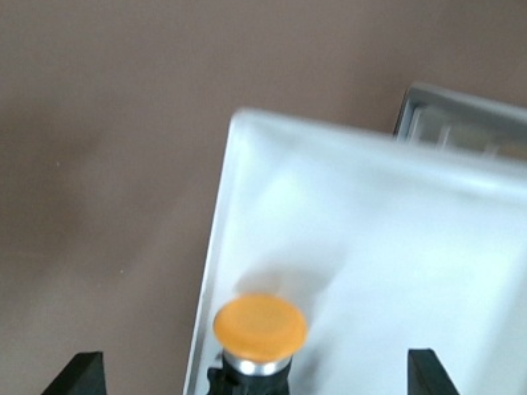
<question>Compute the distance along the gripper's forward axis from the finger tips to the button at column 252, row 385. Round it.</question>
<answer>4 cm</answer>
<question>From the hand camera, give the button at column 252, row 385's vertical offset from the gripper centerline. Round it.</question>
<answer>3 cm down</answer>
